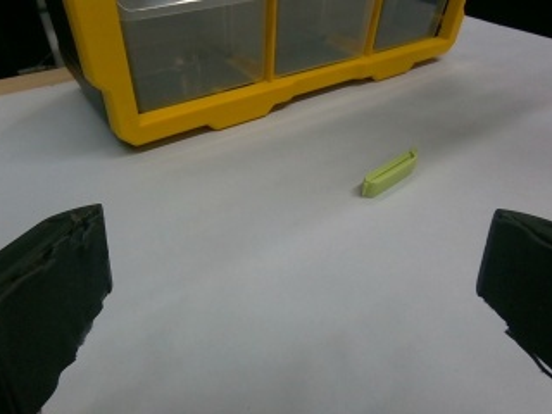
- What's the depth of point (504,43) in this frame? [m] Roughly is fine. Return JSON.
- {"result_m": 0.51}
- What's the depth of point (40,314) in this frame? [m] Roughly is fine. Return JSON.
- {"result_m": 0.06}
- What's the depth of point (90,199) in this frame? [m] Roughly is fine. Return JSON.
- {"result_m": 0.24}
- What's the depth of point (342,56) in this frame? [m] Roughly is fine. Return JSON.
- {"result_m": 0.36}
- What's the depth of point (269,137) in this frame? [m] Roughly is fine. Return JSON.
- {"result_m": 0.30}
